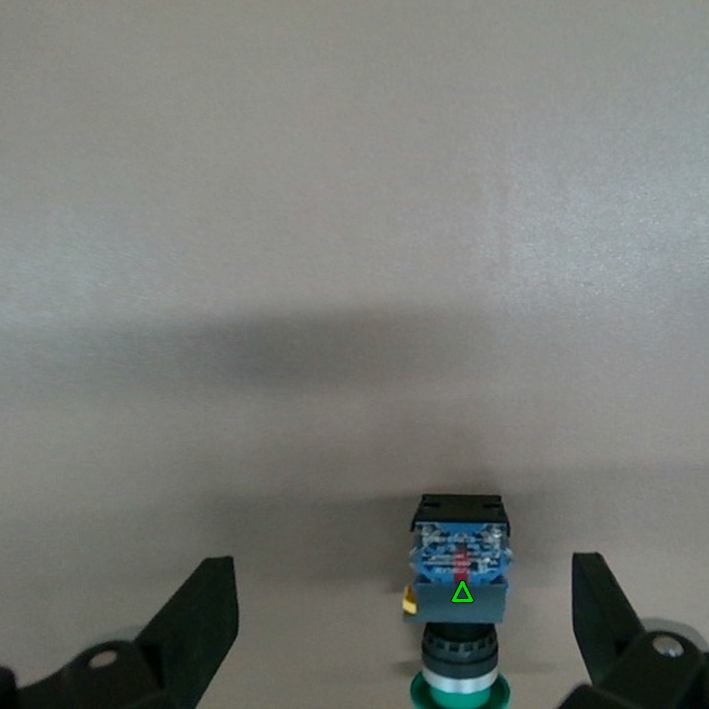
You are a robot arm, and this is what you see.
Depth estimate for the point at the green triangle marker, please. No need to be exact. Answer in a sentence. In this image, the depth of the point at the green triangle marker is roughly 19 cm.
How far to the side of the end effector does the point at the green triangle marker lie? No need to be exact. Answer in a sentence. Relative to the jaws, the side-to-side position of the point at the green triangle marker is 2 cm to the right.
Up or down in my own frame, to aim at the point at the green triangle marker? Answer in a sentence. To aim directly at the point at the green triangle marker, the end effector must shift, in its own camera frame, down.
